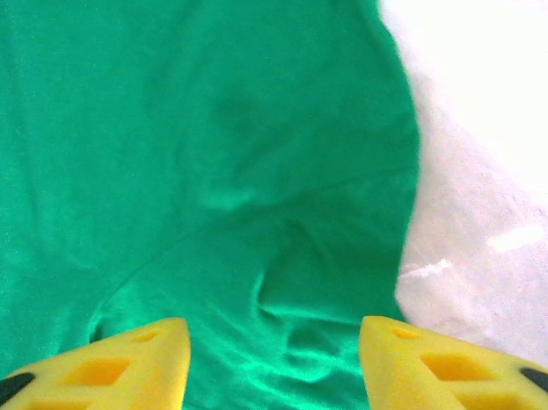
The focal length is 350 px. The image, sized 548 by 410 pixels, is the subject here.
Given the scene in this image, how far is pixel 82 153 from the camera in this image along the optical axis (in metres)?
0.16

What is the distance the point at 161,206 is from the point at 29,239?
0.09 meters

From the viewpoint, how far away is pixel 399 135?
0.397ft

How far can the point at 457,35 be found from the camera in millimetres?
113

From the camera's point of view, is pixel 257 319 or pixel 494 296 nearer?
pixel 494 296

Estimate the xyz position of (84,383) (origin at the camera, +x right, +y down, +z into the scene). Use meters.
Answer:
(-0.039, 0.037, 0.069)

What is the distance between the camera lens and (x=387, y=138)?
0.400 feet

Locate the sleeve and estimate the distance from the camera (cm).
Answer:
(342, 248), 13.4 cm

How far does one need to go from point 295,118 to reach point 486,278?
9.3 cm

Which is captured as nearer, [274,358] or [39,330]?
[274,358]

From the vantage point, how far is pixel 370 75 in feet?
0.39

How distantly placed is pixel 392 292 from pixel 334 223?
37 mm

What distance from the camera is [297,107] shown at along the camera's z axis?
129 mm

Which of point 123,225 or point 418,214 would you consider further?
point 123,225

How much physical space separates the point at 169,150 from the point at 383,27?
9.6 centimetres

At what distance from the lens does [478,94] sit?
0.12 metres

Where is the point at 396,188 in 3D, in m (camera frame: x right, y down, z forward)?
(0.044, -0.006, 0.125)

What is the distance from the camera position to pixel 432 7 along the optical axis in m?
0.11
